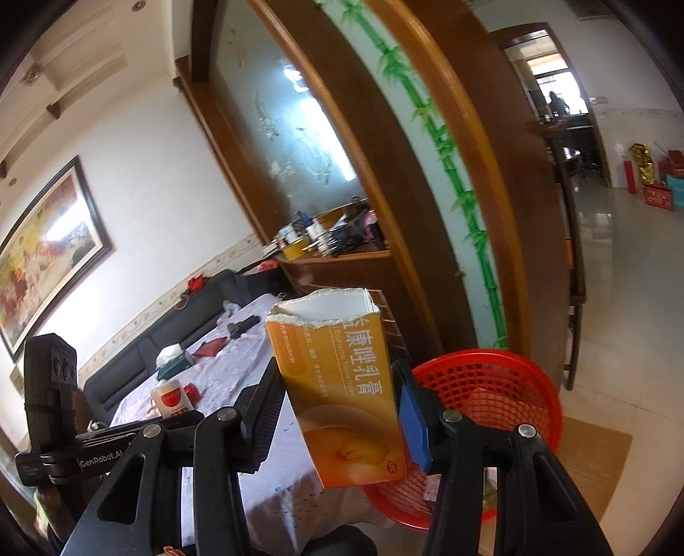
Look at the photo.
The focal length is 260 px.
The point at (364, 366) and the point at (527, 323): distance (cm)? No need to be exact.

39 centimetres.

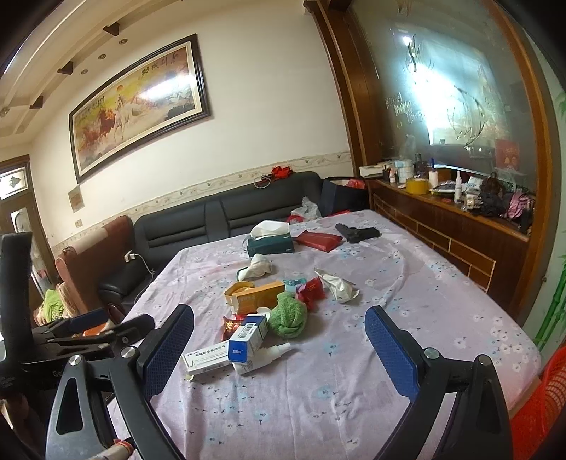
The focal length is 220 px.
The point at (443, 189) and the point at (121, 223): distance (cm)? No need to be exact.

254 centimetres.

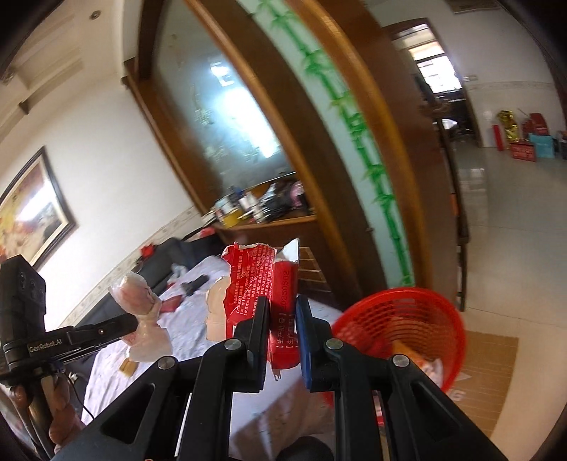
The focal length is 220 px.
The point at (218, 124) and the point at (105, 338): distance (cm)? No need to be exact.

104 centimetres.

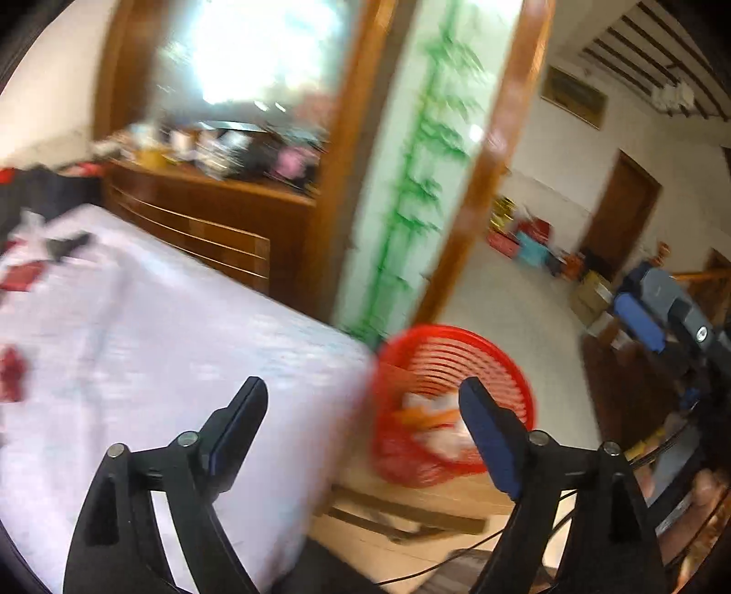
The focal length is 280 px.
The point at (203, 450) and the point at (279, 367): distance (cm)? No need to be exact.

25 centimetres.

